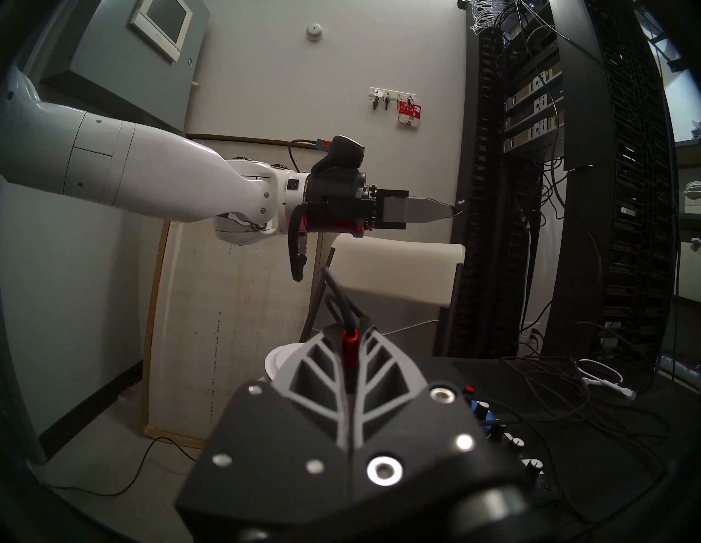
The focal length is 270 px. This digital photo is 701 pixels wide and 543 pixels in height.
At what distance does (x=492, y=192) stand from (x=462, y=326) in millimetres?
580

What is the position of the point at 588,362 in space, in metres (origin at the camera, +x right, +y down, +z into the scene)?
(0.452, 0.182, 0.417)

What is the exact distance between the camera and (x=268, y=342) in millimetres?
980

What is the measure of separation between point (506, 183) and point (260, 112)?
108.8 cm

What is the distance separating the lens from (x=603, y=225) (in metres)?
0.438

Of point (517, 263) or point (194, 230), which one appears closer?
point (194, 230)

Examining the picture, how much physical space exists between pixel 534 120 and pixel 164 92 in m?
1.358

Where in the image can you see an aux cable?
(350, 343)

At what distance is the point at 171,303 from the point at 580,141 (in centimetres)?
135.4

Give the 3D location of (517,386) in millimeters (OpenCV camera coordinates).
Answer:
(241, 171, 342)

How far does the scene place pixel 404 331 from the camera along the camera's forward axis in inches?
48.91

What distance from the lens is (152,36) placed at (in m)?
0.690

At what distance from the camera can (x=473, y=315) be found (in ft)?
3.628

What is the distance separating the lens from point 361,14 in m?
1.071

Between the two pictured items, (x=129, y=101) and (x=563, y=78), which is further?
(x=129, y=101)

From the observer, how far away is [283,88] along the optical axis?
1096mm

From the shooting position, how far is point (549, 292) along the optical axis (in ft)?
4.119
